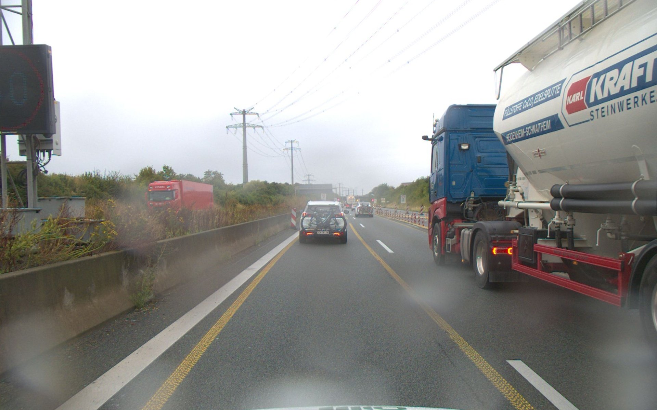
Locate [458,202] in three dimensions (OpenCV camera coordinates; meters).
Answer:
(2.86, 0.03, 12.67)

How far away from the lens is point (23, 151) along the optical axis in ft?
26.1

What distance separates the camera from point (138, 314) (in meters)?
7.56

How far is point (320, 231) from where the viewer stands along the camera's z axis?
20.2 meters

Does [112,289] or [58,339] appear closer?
[58,339]

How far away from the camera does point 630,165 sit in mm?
5723

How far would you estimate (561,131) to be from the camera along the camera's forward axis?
6875mm

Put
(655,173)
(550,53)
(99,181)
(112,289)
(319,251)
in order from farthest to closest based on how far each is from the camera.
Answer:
(99,181) > (319,251) > (550,53) > (112,289) > (655,173)

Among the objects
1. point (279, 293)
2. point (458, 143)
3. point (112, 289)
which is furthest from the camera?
point (458, 143)

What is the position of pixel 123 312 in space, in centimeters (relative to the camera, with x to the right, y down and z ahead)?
(-277, 139, 727)

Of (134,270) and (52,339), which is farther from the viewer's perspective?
(134,270)

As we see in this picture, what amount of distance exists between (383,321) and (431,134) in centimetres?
779

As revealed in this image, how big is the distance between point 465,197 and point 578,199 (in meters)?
6.16

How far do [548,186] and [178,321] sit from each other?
555 centimetres

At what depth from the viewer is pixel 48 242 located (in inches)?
252

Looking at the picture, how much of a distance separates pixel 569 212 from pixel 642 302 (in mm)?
2657

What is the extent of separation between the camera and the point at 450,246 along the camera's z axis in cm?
1277

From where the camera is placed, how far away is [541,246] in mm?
7506

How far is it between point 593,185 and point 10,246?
634 cm

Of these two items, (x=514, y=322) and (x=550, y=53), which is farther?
(x=550, y=53)

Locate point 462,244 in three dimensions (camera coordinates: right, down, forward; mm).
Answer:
(2844, 902, 12172)

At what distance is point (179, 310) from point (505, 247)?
521 cm

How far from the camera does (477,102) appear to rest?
12.8 meters
